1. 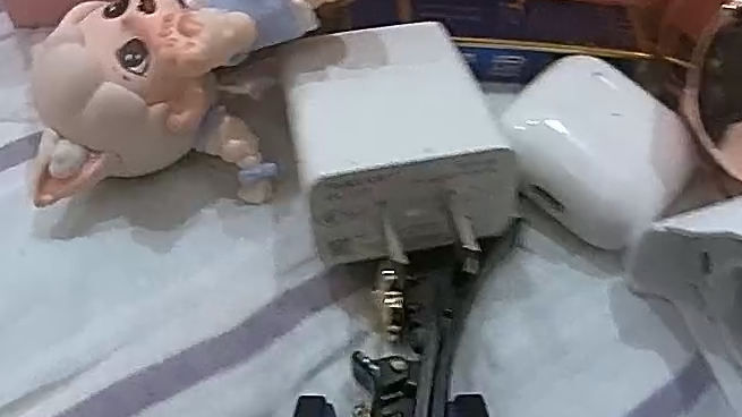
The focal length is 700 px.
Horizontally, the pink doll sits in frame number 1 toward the left.
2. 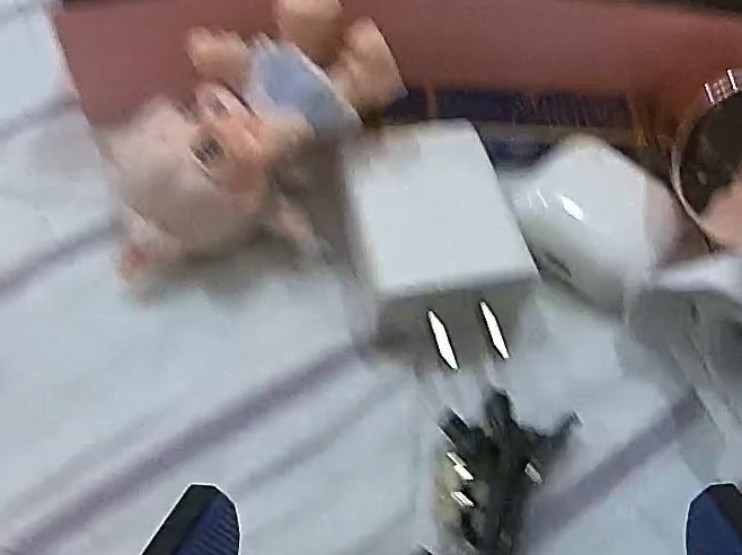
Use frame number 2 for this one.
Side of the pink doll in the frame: left.
